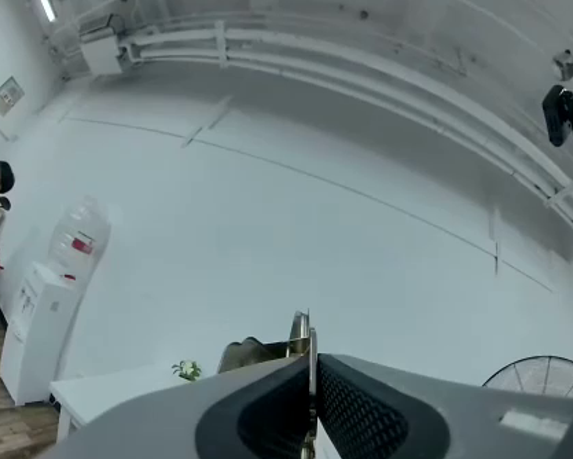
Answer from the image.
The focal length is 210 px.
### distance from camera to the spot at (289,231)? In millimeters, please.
1200 mm, roughly.

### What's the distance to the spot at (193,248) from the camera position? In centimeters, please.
Depth: 117.3 cm.

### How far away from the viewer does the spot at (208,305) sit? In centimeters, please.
102.2 cm or so.

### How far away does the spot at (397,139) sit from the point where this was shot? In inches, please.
Roughly 63.5 in.

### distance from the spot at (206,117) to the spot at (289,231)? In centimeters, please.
Roughly 134.8 cm in a straight line.

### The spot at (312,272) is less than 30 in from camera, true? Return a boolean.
false

